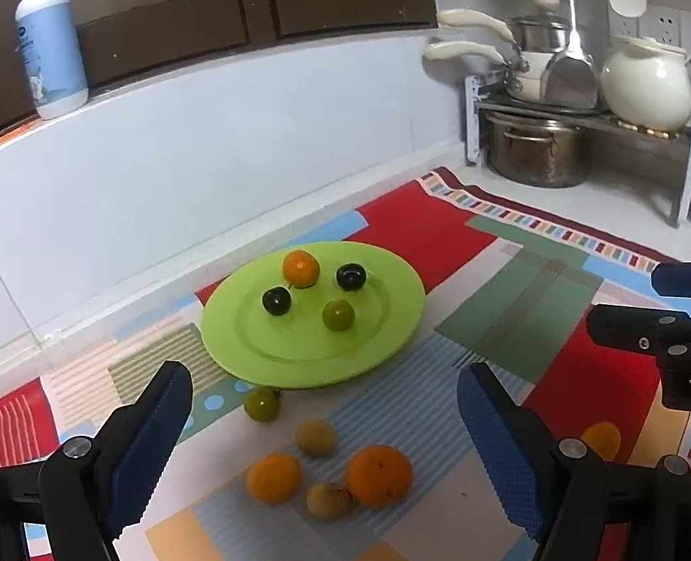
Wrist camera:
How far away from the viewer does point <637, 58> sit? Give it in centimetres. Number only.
37.1

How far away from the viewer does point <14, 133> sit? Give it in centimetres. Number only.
26.5

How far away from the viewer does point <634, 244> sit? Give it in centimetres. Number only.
42.7

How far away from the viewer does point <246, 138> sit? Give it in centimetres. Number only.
41.9

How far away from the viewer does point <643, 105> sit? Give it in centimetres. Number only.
40.0

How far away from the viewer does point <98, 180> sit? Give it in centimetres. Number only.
32.6

